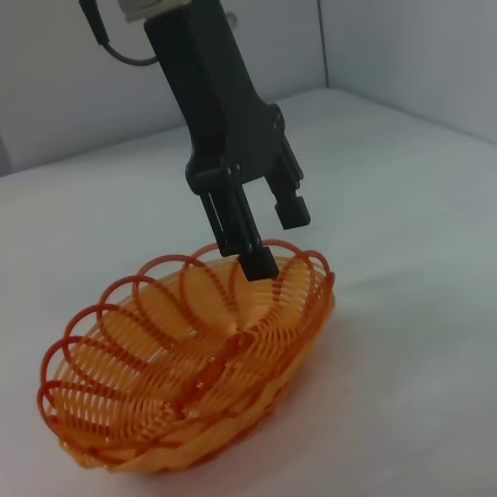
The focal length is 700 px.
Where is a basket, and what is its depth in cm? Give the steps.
Pixel: (182, 366)
Edges: (60, 440), (326, 262)
Size in pixels = √((326 - 60)² + (440 - 262)²) = 320 px
Real size ≈ 18.4 cm
Depth = focal length × real size / size in pixels = 700 × 18.4 / 320 = 40.2 cm
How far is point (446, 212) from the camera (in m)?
0.547
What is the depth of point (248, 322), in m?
0.421
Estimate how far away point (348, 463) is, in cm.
33.1
